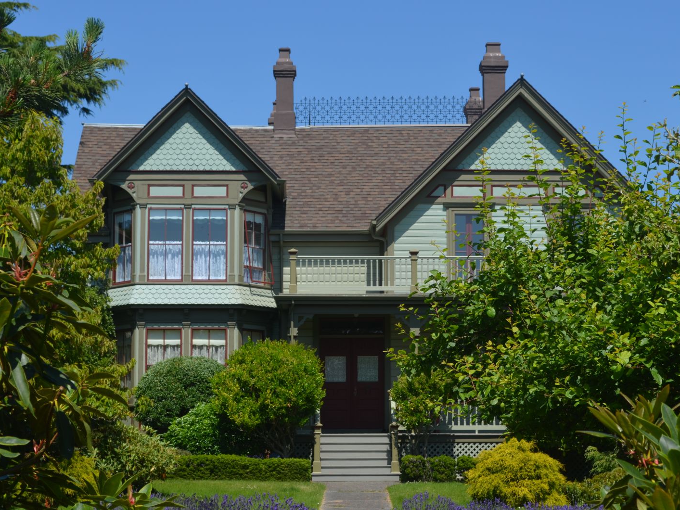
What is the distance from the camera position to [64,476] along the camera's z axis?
418 cm

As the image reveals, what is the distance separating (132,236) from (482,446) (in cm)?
1058

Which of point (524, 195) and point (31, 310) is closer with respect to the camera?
point (31, 310)

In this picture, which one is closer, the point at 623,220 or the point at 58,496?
the point at 58,496

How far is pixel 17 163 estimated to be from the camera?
16533mm

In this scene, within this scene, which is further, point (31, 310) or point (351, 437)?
point (351, 437)

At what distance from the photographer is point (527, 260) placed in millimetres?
9505

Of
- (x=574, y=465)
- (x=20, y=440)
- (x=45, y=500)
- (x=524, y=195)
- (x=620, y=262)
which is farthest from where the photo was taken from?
(x=574, y=465)

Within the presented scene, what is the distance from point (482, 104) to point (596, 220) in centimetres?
2087

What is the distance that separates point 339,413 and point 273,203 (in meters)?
6.29

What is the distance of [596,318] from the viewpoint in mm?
7328

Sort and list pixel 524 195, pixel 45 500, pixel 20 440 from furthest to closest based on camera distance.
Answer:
pixel 524 195 > pixel 45 500 > pixel 20 440

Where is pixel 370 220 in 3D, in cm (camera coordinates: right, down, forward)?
(87, -100, 2464)

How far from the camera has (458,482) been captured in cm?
1916

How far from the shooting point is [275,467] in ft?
63.2

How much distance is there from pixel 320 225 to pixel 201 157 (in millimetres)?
3908

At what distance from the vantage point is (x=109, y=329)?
21.7 meters

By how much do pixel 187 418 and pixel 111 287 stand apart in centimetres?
471

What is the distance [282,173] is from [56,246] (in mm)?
9880

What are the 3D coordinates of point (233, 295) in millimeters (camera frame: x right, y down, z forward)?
(-2809, 1069, 22718)

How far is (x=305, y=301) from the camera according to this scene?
74.0 ft

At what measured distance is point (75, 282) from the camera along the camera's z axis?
616 inches

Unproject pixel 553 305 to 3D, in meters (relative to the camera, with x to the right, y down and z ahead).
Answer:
(2.21, 0.52, 8.90)
